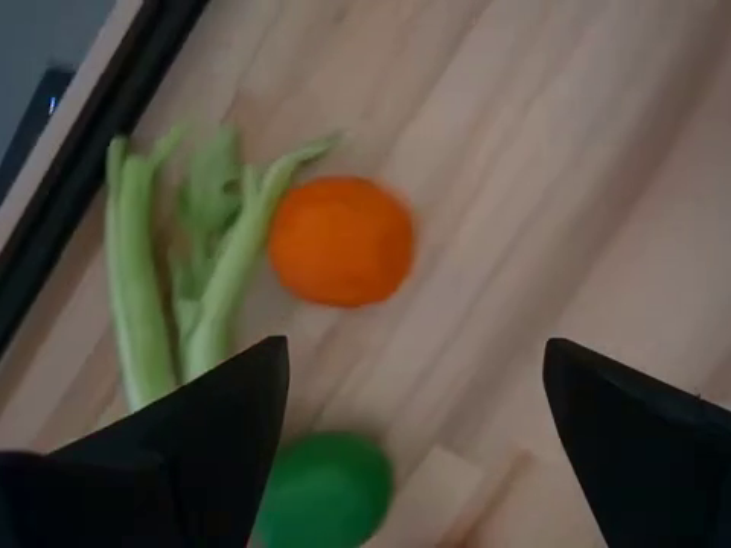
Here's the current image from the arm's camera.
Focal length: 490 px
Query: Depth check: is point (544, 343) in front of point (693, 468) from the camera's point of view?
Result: no
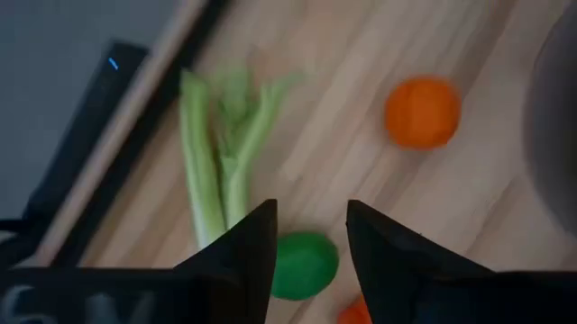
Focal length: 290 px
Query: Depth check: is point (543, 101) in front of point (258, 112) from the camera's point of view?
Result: no
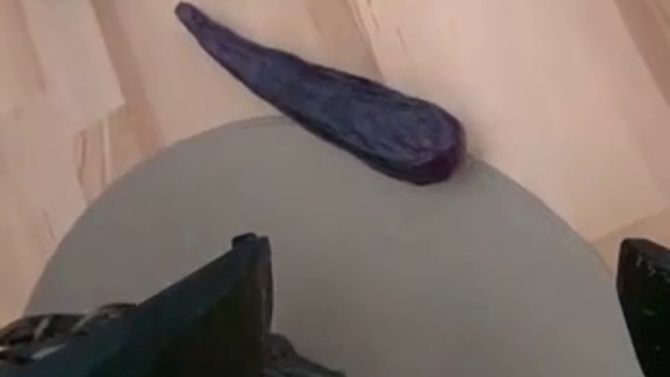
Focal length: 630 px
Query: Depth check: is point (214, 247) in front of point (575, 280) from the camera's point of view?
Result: no
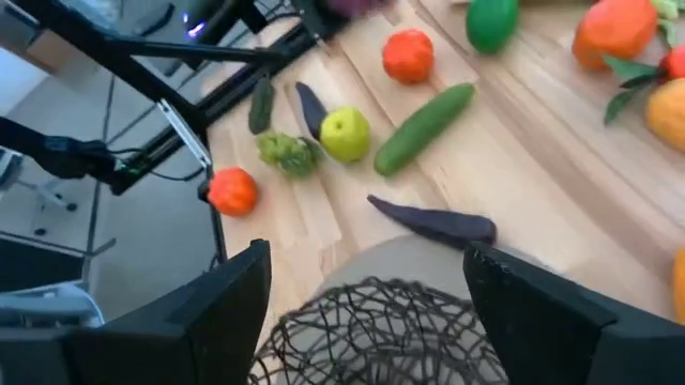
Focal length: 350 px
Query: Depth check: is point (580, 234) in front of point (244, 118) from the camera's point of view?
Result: yes
